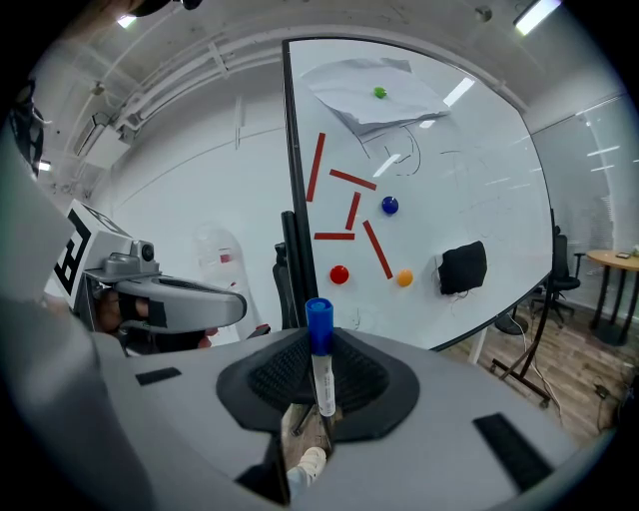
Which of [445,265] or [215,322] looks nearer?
[215,322]

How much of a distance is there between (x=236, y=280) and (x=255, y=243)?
336 mm

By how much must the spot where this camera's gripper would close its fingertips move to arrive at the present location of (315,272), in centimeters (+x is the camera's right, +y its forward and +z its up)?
(-0.3, 13.4, 2.3)

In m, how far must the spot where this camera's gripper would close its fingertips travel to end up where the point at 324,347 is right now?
0.019

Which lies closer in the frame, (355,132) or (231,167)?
(355,132)

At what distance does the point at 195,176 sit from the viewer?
3.741 ft

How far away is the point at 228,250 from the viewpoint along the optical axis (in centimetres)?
103.0

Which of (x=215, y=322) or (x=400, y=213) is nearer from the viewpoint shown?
(x=215, y=322)

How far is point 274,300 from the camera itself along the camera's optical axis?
1.190m

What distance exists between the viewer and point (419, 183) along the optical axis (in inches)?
9.14

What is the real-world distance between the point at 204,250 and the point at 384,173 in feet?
3.821

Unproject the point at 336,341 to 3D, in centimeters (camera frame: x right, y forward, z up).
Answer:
(1.1, 9.4, -6.0)

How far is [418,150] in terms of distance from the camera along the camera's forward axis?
0.746ft

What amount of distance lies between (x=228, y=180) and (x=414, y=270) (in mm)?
1502

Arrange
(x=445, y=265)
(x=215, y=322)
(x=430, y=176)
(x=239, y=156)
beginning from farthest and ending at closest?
(x=239, y=156) → (x=430, y=176) → (x=445, y=265) → (x=215, y=322)

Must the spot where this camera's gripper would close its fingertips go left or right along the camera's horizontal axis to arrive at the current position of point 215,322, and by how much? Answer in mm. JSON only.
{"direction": "left", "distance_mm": 80}

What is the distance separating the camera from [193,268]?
1.152 meters

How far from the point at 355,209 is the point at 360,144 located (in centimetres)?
12.2

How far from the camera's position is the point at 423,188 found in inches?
9.16

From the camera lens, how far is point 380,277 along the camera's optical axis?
9.55 inches

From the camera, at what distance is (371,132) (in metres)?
0.223

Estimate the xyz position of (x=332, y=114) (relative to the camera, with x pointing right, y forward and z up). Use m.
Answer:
(0.022, 0.221, 0.262)

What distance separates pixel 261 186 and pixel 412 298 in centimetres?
128.3

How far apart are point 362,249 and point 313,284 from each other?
10.0 centimetres

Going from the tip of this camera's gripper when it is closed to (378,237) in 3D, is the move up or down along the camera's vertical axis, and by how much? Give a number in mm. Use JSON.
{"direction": "up", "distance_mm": 81}

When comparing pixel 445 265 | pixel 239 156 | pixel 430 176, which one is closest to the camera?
pixel 445 265

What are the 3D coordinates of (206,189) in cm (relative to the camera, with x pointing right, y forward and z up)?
(-107.5, 114.2, 61.0)
